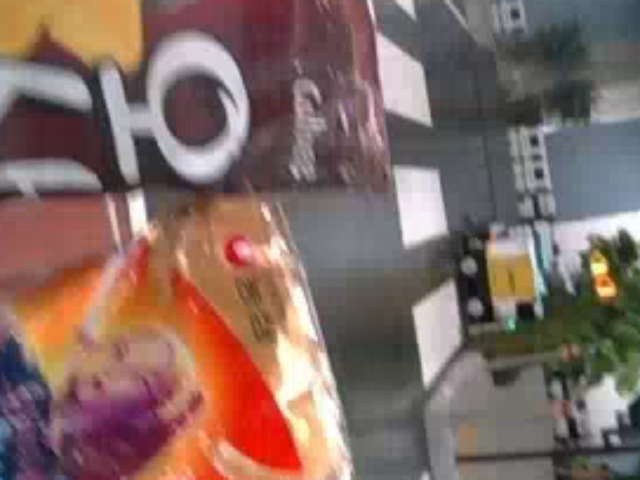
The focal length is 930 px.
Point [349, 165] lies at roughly 33.8 cm from the camera.
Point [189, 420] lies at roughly 32.3 cm from the camera.
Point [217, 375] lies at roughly 33.0 cm from the camera.
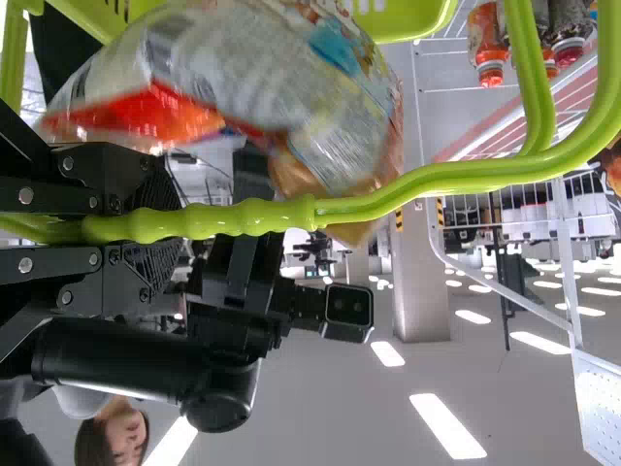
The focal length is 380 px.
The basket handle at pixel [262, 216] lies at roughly 14.3 cm from the camera.
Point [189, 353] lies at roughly 33.2 cm from the camera.
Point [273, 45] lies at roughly 16.5 cm from the camera.
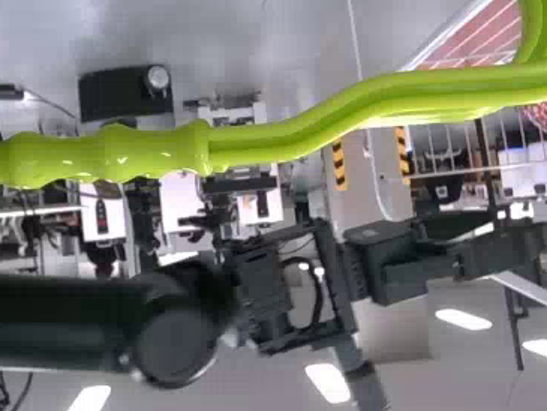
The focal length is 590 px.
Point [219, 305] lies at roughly 47.6 cm from the camera.
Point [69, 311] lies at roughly 44.6 cm from the camera.
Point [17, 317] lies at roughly 43.8 cm from the camera.
